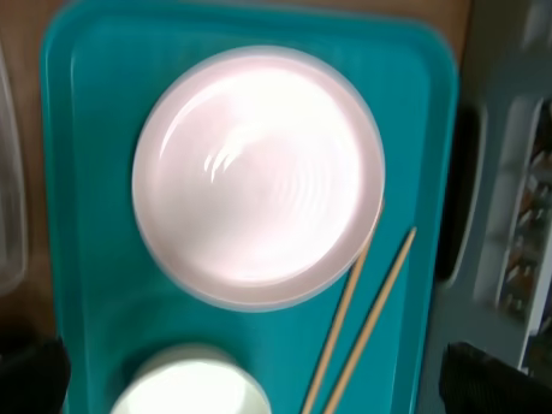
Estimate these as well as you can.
For the fingertips to be even with the bowl located at 259,176, the arm must advance 21 cm.
